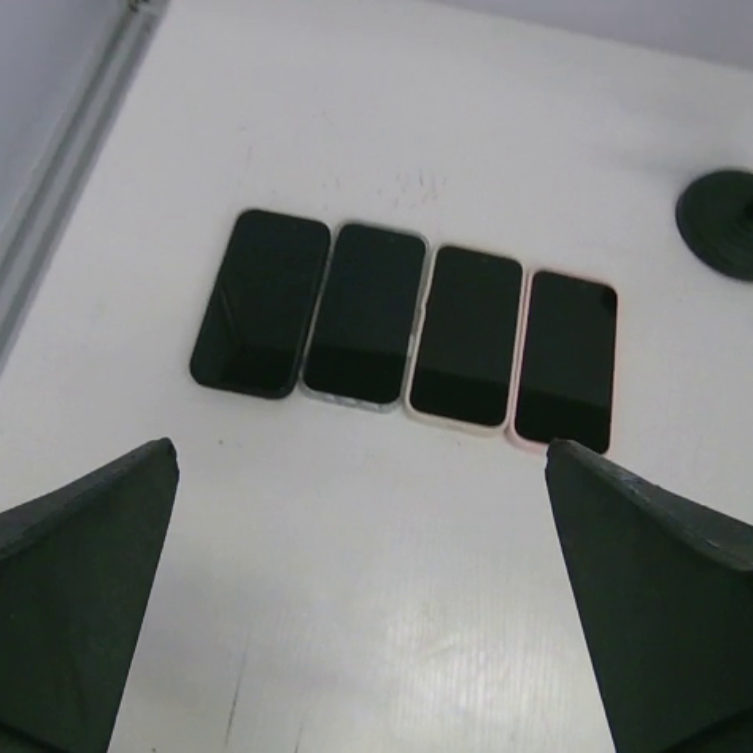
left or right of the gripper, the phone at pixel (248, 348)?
left
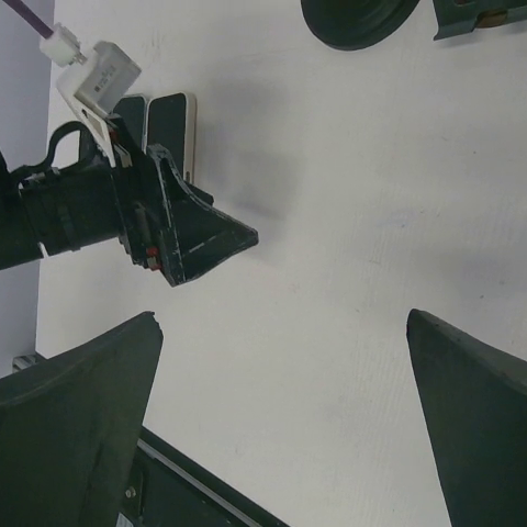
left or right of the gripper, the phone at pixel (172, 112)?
left
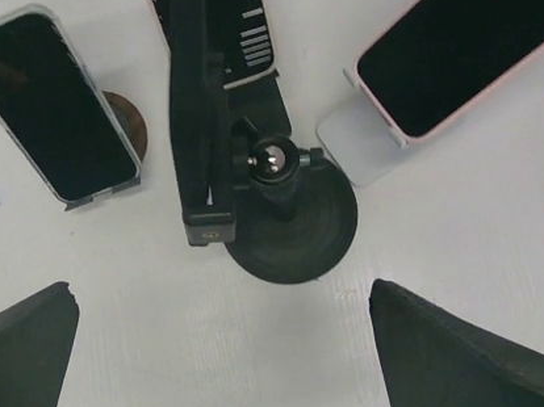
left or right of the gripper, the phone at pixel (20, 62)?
left
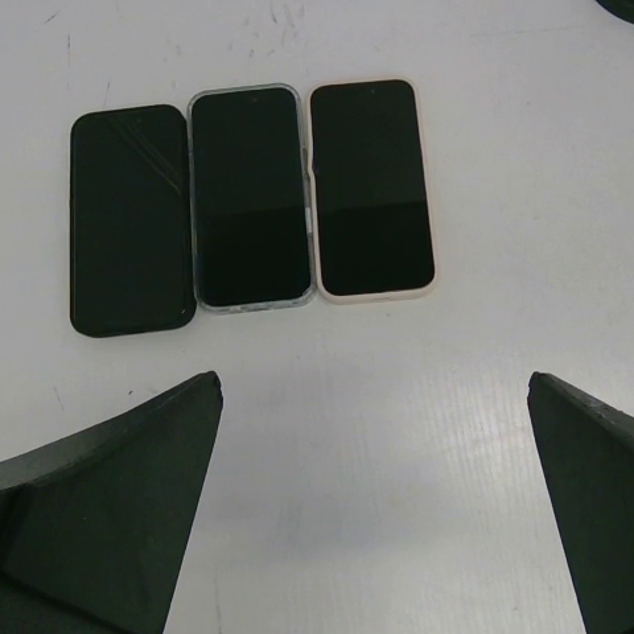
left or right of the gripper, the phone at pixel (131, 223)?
left
